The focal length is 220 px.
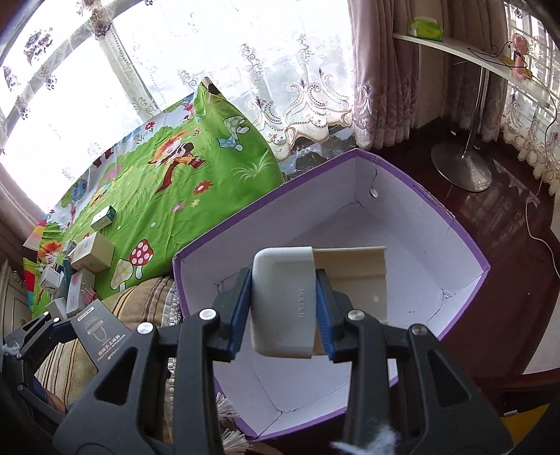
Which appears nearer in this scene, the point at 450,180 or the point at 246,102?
the point at 246,102

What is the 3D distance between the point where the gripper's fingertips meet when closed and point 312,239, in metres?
0.218

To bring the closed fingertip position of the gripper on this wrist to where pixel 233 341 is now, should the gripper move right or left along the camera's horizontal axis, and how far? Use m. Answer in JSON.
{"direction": "left", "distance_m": 0.019}

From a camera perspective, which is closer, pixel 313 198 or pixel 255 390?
pixel 255 390

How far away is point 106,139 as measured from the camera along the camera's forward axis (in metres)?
0.583

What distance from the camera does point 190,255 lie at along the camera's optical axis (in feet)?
0.869

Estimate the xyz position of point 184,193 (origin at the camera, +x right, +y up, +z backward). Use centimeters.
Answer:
(-17.2, 4.1, -34.5)

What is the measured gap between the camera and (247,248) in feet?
1.027

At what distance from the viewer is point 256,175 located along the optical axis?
0.310 metres

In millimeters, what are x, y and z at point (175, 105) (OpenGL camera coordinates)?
(-388, 402, -625)

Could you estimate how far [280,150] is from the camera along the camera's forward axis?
102.7 centimetres

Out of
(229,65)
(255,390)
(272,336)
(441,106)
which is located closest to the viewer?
(272,336)

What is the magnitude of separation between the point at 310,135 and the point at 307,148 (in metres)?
0.103

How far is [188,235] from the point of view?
0.280 m

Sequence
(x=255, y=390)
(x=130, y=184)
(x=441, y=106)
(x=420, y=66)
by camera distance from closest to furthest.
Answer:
1. (x=255, y=390)
2. (x=130, y=184)
3. (x=420, y=66)
4. (x=441, y=106)

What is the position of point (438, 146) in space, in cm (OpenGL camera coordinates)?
(96.1, 44.1, -102.9)

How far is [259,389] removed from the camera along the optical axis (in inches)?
8.30

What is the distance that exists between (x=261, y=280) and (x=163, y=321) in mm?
156

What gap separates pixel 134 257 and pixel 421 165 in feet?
4.231

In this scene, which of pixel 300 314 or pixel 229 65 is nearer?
pixel 300 314

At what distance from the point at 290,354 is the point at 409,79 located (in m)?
1.164

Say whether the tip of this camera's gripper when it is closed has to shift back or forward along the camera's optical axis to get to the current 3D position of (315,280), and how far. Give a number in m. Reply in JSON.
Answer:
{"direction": "back", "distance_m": 0.023}

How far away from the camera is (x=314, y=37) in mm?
637

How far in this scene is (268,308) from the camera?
99 millimetres

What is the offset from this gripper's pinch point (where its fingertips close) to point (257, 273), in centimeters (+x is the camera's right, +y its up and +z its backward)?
(-1.5, 0.7, 2.0)

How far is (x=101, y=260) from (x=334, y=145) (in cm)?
110.3

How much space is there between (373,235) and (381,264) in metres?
0.210
